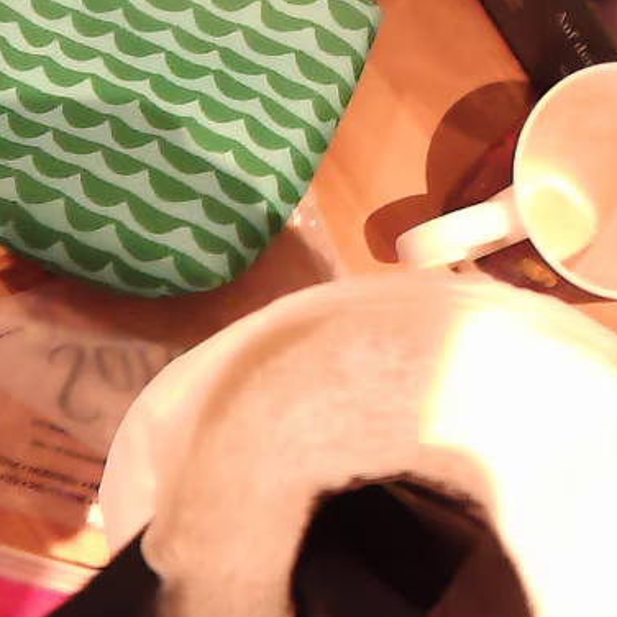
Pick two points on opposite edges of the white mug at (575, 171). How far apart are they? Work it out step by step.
Actual size ≈ 7.2 cm
Opposite edges: (558, 275), (594, 66)
Size in pixels = √((594 − 558)² + (275 − 66)²) = 212 px
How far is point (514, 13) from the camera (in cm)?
32.0
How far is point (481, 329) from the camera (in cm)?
9.6
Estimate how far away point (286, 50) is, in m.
0.295
